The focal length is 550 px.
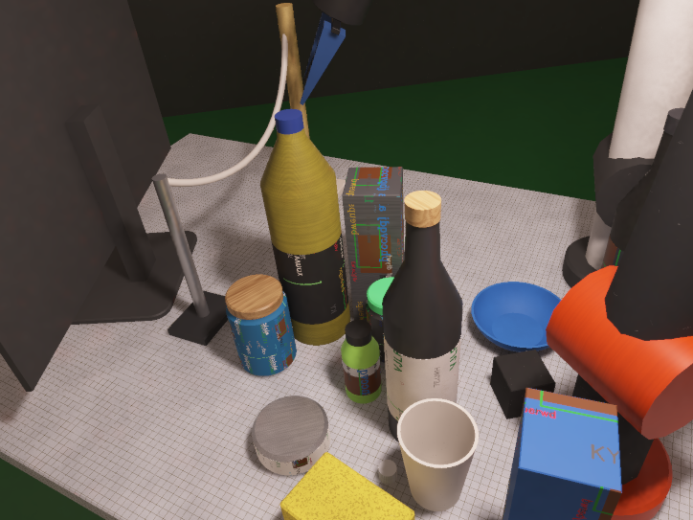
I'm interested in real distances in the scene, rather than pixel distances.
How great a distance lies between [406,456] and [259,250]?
0.505 meters

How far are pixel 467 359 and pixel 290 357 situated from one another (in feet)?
0.743

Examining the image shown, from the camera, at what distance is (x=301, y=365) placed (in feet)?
2.360

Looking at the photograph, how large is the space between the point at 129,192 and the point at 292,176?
1.156 feet

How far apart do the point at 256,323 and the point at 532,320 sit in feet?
1.214

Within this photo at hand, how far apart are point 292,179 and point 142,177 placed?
1.475 feet

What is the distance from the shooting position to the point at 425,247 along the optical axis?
0.464 m

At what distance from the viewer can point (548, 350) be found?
70.7 centimetres

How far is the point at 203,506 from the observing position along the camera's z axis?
0.578 metres

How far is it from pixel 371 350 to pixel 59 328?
0.383 m

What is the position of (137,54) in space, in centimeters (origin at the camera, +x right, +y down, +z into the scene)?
(-36.1, -35.5, 94.5)

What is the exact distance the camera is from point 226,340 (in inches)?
30.15

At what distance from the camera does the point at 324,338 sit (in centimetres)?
73.8

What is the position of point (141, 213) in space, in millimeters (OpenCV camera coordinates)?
(-394, -90, 1052)

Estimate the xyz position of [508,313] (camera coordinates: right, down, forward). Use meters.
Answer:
(0.223, 0.074, 0.758)

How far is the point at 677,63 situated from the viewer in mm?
577

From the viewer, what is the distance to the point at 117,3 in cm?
87.7

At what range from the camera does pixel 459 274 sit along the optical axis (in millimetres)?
837
